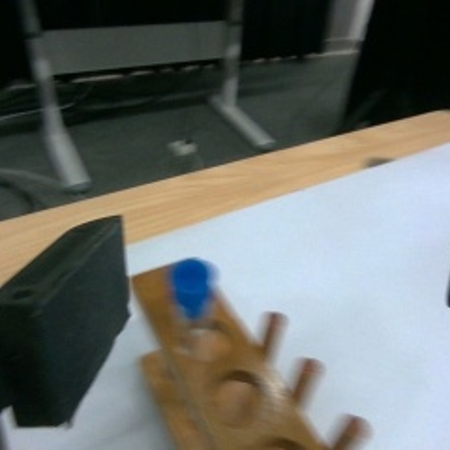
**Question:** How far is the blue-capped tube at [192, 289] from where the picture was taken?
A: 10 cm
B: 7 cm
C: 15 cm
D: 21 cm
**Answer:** C

